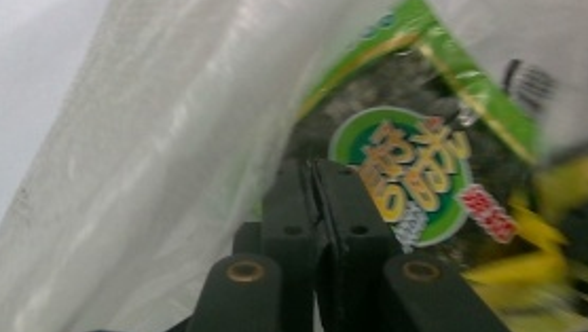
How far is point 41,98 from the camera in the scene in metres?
0.174

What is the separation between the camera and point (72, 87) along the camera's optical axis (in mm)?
178

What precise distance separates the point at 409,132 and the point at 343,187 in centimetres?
7.8

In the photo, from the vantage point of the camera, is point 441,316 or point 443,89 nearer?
point 441,316

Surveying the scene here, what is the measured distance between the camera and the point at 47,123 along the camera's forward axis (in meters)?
0.171

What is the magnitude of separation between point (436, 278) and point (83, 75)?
162 mm

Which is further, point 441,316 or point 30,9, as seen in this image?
point 30,9

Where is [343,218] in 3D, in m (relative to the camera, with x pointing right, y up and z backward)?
(0.009, -0.009, -0.082)

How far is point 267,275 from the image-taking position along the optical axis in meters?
0.070

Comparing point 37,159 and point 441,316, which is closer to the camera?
point 441,316

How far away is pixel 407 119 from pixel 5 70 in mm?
157

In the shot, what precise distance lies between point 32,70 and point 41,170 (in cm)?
4.4

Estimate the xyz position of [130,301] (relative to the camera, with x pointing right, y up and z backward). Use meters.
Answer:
(-0.056, -0.047, -0.154)

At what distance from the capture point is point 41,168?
0.164 meters

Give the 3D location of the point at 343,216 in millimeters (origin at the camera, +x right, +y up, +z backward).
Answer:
(9, -9, -83)

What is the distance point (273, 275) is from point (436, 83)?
0.124m

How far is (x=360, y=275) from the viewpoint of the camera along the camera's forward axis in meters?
0.076

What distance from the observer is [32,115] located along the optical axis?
17.1cm

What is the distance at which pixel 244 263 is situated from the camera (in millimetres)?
74

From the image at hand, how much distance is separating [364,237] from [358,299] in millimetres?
10

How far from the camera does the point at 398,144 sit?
0.163 metres
